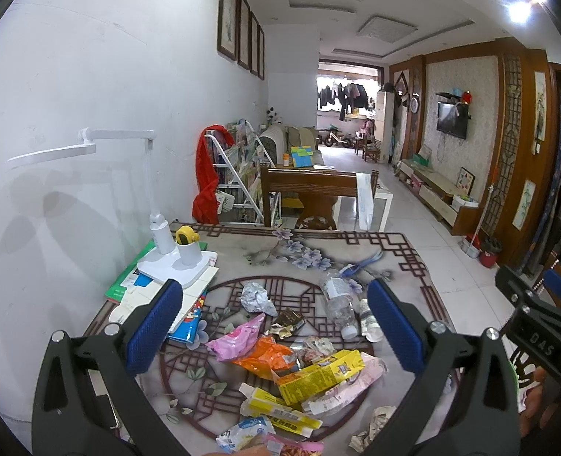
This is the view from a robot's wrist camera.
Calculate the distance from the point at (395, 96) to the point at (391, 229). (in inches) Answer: My estimate is 140.8in.
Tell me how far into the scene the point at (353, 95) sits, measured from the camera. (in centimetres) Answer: About 474.5cm from the camera.
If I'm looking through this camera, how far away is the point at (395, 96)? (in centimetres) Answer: I'd say 386.0cm.
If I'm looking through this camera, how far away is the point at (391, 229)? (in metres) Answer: Roughly 2.208m from the viewpoint.
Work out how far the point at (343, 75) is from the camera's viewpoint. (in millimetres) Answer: Its depth is about 4519mm.
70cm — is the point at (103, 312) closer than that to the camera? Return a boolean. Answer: true
